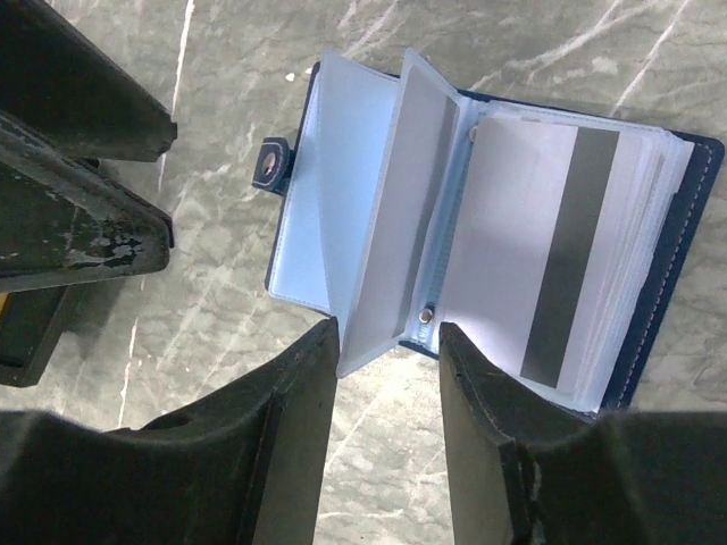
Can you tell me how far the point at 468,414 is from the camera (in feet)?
0.258

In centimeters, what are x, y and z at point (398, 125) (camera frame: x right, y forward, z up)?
(1.1, 14.9, 4.5)

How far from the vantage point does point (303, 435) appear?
99 millimetres

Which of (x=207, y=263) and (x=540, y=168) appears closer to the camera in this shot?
(x=540, y=168)

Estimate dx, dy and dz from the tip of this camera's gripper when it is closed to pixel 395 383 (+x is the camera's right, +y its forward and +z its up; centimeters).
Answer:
(0.7, 6.1, -2.9)

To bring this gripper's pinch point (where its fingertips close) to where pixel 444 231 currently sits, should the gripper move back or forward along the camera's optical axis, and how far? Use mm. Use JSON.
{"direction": "forward", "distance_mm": 38}

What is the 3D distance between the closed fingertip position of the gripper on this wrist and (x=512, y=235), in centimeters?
5.7

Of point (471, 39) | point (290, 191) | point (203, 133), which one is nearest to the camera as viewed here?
point (471, 39)

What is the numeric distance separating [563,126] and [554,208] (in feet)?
0.088

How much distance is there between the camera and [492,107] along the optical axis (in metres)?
0.174

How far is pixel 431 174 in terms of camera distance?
0.577ft

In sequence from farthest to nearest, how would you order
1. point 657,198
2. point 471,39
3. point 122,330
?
point 122,330 → point 471,39 → point 657,198

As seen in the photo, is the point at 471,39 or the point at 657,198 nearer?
the point at 657,198

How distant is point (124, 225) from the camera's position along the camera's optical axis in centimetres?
9.9

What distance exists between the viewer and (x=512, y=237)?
167 millimetres

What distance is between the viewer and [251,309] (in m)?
0.246

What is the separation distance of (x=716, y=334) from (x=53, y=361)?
1.173 ft

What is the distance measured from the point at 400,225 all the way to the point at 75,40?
101mm

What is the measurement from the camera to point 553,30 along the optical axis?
0.170 meters

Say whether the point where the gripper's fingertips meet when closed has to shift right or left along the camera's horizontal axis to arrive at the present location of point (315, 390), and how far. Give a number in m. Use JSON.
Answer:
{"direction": "left", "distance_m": 0.018}

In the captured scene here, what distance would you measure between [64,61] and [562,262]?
0.150 m

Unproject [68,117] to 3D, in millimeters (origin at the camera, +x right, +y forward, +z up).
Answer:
(-76, 133, 40)

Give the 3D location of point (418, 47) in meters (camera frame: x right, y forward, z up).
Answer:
(0.022, 0.195, 0.090)

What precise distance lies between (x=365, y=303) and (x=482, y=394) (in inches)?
2.99

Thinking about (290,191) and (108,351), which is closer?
(290,191)

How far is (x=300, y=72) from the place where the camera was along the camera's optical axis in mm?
222

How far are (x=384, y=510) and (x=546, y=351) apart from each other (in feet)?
0.361
